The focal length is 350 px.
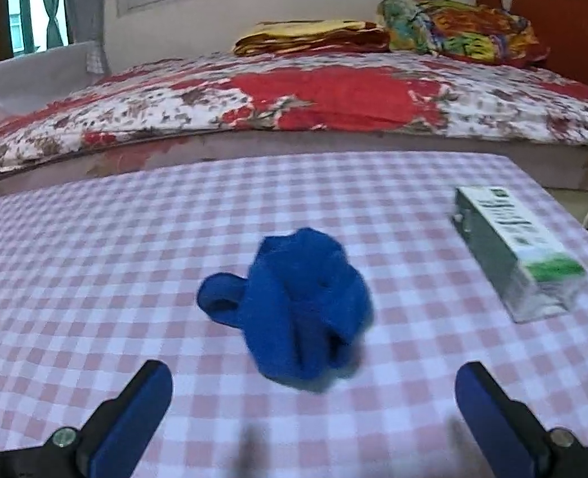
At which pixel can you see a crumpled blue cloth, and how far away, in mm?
(299, 305), 167 mm

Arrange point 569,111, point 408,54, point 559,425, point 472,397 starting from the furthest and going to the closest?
point 408,54, point 569,111, point 559,425, point 472,397

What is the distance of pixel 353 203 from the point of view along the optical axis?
0.334 metres

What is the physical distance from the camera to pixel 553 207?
0.308 m

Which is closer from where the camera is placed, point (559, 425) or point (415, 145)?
point (559, 425)

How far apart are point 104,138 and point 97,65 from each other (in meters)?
1.401

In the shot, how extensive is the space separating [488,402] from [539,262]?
0.496 feet

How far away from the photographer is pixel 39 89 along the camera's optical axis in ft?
3.191

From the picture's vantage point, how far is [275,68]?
0.657 meters

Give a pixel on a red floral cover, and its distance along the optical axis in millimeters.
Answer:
(308, 102), 462 millimeters

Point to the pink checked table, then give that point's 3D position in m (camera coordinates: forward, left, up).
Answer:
(38, 288), at (0.259, 0.244, -0.041)

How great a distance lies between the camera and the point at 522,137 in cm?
44.4

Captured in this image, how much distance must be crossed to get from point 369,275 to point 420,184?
16.8cm

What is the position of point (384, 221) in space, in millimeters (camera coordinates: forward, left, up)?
(304, -81, 17)

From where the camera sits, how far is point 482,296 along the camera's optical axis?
21.6 centimetres

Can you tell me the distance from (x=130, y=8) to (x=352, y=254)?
7.125 ft

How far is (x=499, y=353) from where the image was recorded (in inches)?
6.88

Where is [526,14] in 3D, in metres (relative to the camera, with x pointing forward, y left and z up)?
(0.991, -0.971, 0.998)

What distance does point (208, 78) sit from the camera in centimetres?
56.2
